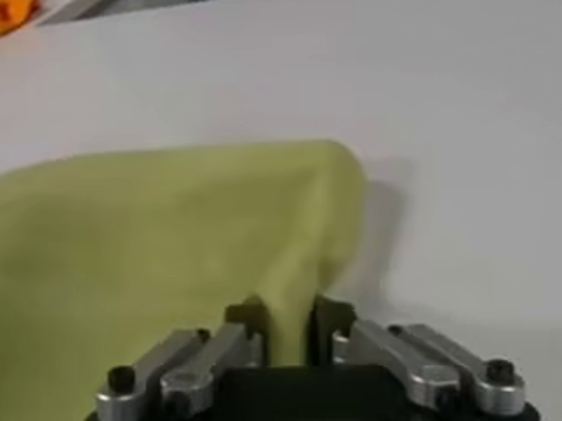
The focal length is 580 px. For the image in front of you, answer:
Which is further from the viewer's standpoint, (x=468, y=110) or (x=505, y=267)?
(x=468, y=110)

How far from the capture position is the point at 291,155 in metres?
0.283

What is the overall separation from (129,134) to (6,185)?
98 millimetres

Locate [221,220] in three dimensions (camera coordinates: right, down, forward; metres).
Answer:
(-0.028, 0.004, 0.273)

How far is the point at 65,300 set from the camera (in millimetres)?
267

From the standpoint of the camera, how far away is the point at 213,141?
37.0 cm

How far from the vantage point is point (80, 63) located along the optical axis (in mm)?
557

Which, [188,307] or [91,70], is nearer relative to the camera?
[188,307]

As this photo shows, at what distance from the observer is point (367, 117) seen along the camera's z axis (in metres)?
0.339

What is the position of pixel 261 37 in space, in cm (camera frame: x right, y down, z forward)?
(-1.6, -14.3, 47.1)

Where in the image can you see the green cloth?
(115, 282)

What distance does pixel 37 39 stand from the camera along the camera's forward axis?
0.666 meters

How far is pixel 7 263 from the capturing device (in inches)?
11.33

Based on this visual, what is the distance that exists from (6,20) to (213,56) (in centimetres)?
47.4

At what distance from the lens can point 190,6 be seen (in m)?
0.586

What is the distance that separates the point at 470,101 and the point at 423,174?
0.066m

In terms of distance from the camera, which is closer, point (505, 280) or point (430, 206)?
point (505, 280)

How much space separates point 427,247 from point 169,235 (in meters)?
0.120
